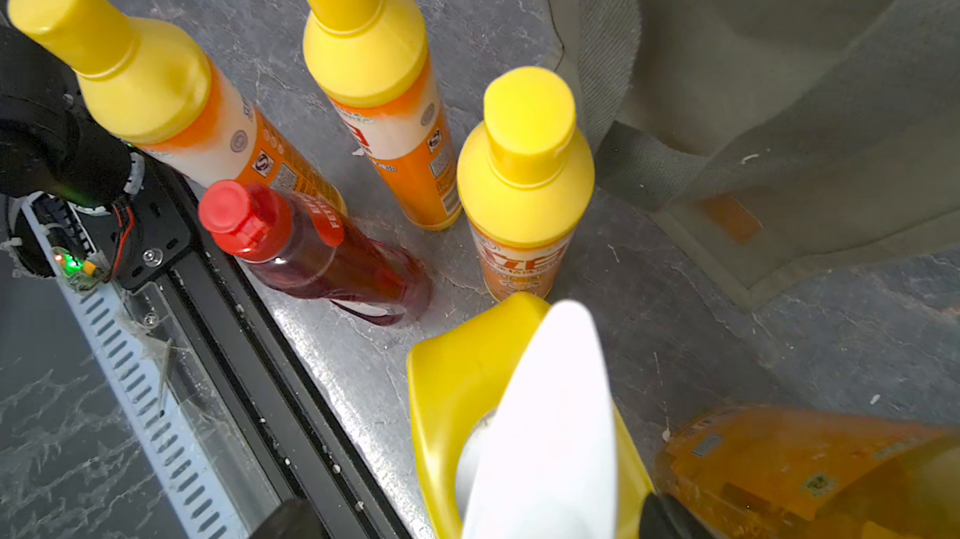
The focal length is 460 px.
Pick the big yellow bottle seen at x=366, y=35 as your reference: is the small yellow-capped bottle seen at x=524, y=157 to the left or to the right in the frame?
Right.
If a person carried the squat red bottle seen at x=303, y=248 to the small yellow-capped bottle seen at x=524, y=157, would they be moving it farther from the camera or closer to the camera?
Closer.
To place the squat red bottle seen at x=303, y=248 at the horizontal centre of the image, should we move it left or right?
Right.
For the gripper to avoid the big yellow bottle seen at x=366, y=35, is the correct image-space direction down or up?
Down.
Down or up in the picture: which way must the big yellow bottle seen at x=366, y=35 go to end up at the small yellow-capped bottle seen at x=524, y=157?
Down.
